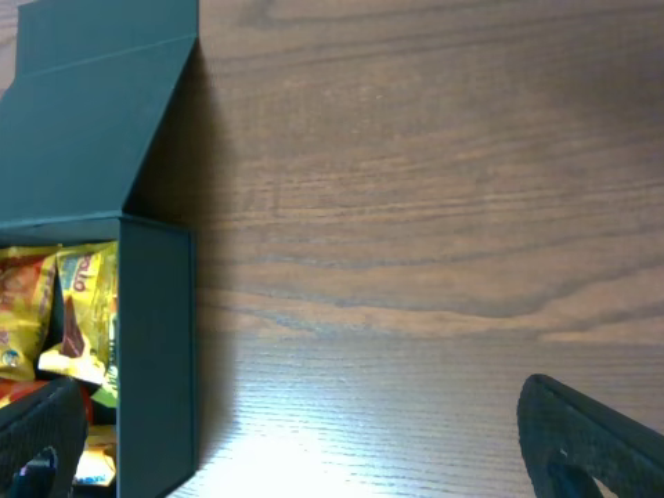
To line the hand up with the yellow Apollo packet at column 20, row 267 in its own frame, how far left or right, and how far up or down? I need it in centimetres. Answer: left by 22.5 centimetres, down by 9.4 centimetres
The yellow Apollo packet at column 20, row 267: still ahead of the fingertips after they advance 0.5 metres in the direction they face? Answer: no
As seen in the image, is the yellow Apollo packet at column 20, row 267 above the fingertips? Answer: yes
